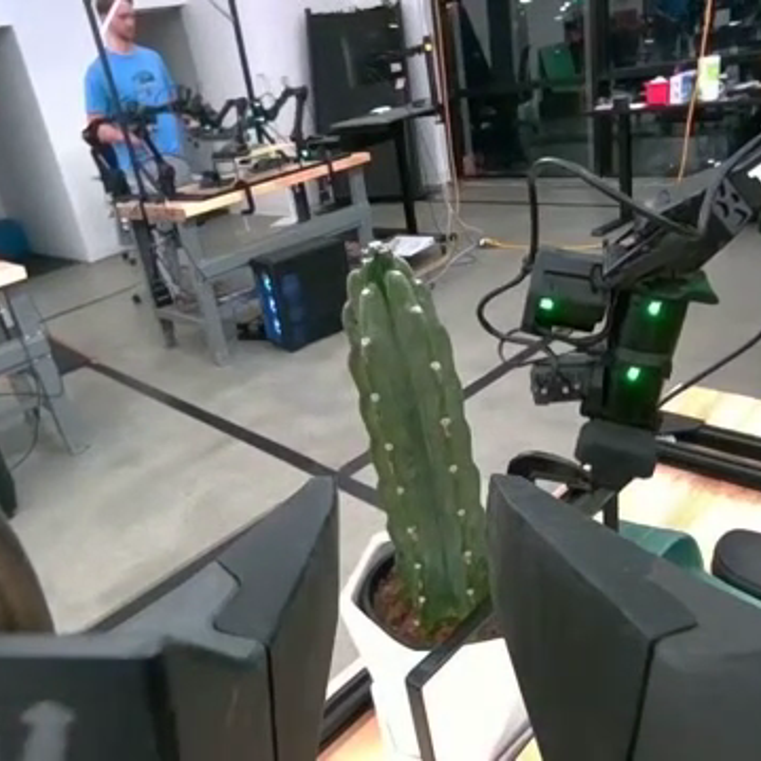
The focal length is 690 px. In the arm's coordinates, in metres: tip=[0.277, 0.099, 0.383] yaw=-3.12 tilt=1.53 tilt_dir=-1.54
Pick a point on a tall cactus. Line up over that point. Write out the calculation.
Tall cactus: pixel (402, 368)
Going straight down, the gripper lands: below the image
Error right in the image ≈ 0.007 m
Error up in the image ≈ 0.274 m
Image right, in the arm's axes = (cos(yaw), sin(yaw)) = (cos(-3.12), sin(-3.12)) = (-1.000, -0.022)
Image up, in the arm's axes = (-sin(yaw), cos(yaw)) = (0.022, -1.000)
Move = error right × image right + error up × image up = 0.007 × (-1.000, -0.022) + 0.274 × (0.022, -1.000) = (-0.001, -0.274) m
New position = tip + move = (0.277, 0.099) + (-0.001, -0.274) = (0.276, -0.175) m
Length of the move = √((-0.001)² + (-0.274)²) = 0.274 m
Already lined up (within 0.02 m)? 0.274 ≥ 0.02, so no
